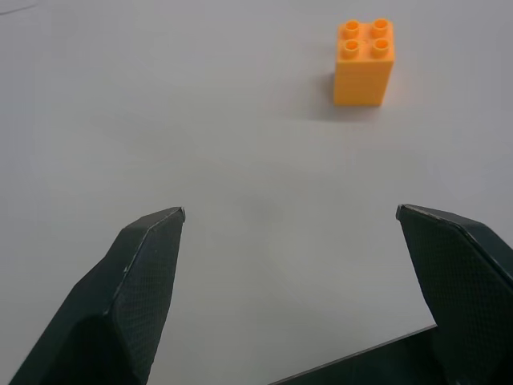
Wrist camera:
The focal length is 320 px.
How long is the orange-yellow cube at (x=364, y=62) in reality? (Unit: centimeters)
4.6 centimeters
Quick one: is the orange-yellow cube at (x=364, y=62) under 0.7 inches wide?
no
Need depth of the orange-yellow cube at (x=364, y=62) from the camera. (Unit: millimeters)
171 millimeters
